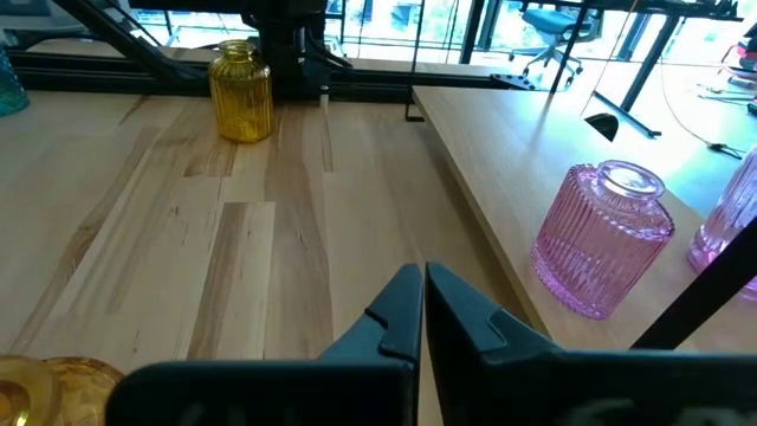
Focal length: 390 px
Counting sideways only, which of the ribbed pink vase at (608, 230) or the yellow vase at (238, 71) sits farther from the left side of the frame?
the ribbed pink vase
If a sonar at the camera pinged, whose echo would come back first, the yellow vase at (238, 71) or the ribbed pink vase at (608, 230)?
the ribbed pink vase
If the robot was trying to centre the yellow vase at (238, 71), did its aim overshoot to the left?
no
If one sentence says the ribbed pink vase at (608, 230) is not left of centre and another says the ribbed pink vase at (608, 230) is not right of centre, which sentence is wrong, the second or the first?
the second
If y increases upward from the bottom of the image, is the y of the yellow vase at (238, 71) minus the y of the ribbed pink vase at (608, 230) positive or negative?
positive
If the camera focused exactly on the ribbed pink vase at (608, 230), would the yellow vase at (238, 71) be blurred because it lies in front of the focus or behind the focus?
behind the focus
